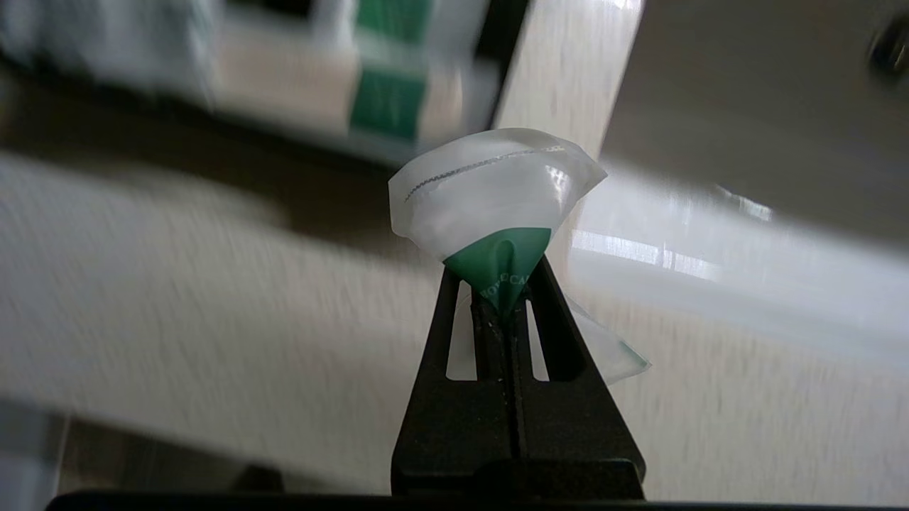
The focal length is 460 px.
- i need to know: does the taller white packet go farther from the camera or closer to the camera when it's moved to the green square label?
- farther
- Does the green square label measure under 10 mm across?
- no
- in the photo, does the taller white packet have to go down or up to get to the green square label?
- up
